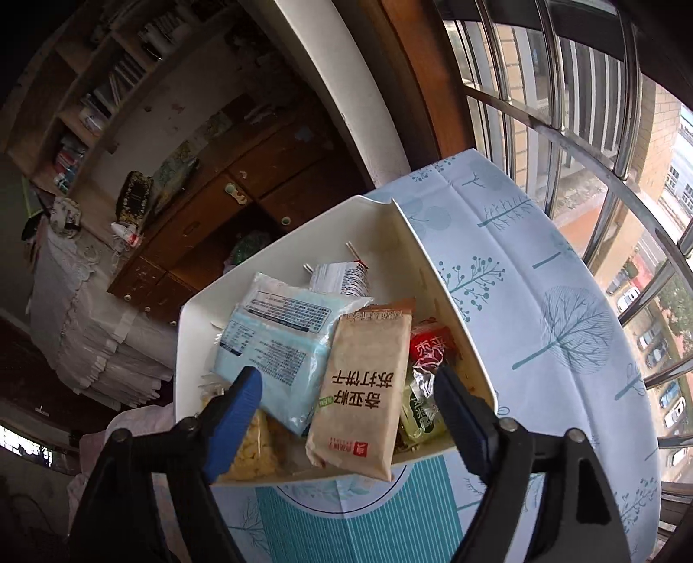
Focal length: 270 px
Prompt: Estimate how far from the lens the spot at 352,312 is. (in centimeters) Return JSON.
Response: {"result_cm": 21.3}

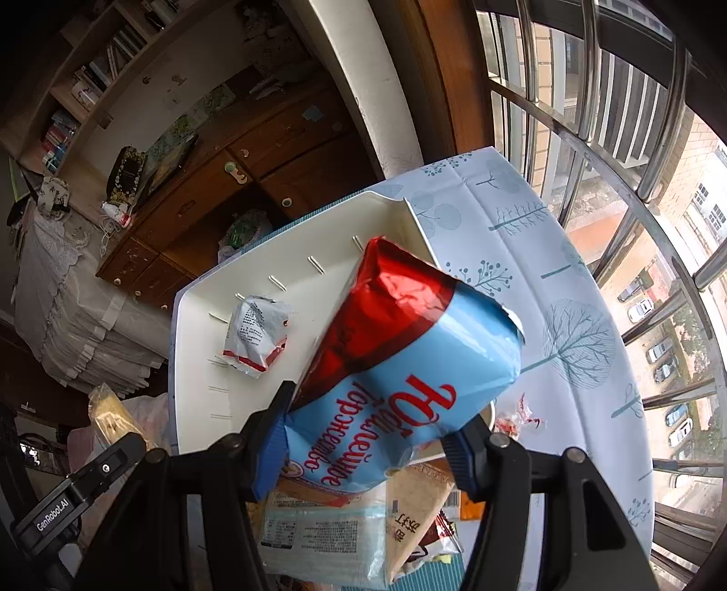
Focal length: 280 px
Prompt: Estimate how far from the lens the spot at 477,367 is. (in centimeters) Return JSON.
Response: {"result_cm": 6.9}

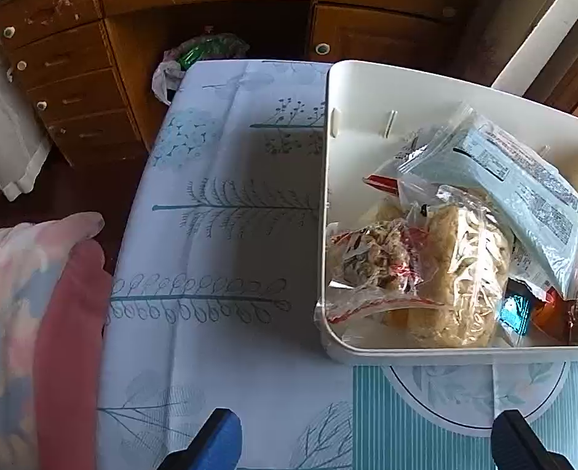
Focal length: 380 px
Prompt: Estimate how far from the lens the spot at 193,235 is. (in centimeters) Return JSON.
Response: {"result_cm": 31.9}

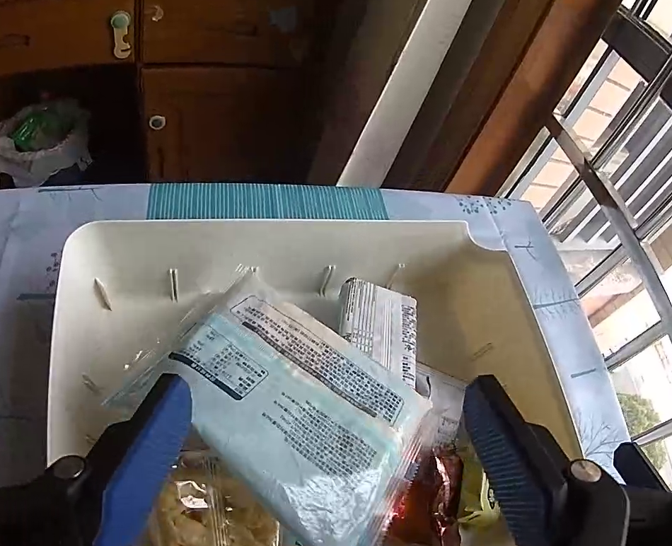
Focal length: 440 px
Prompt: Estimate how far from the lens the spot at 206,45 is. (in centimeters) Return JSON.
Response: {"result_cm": 65.6}

